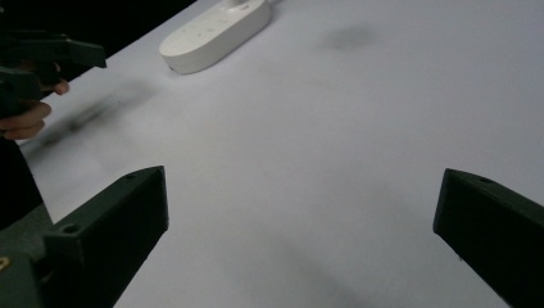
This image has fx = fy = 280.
Please compare pixel column 298, row 95 and pixel column 397, row 150 and say which is nearer to the camera.
Pixel column 397, row 150.
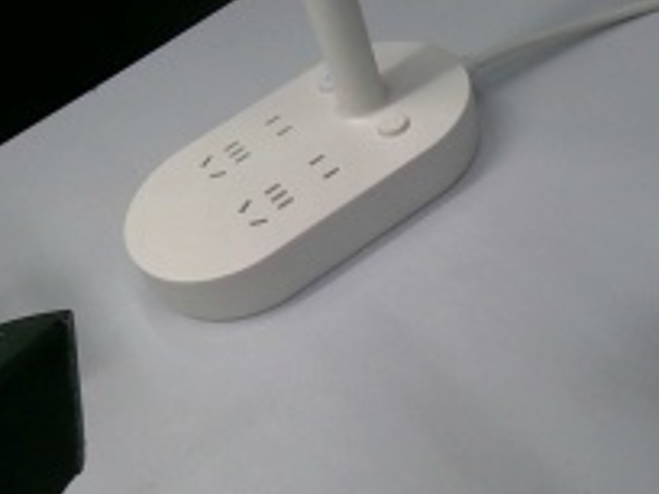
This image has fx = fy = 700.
Please compare pixel column 608, row 133 and pixel column 214, row 88 and say which is nearer to the camera.
Pixel column 608, row 133.
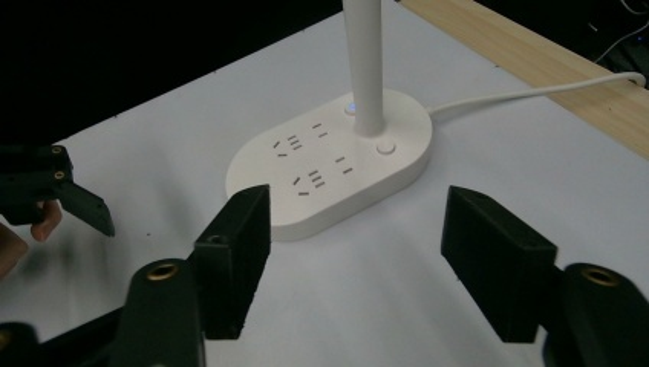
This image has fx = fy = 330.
Please compare pixel column 568, row 133 and pixel column 407, row 263 and say which is nearer to the camera.
Pixel column 407, row 263.
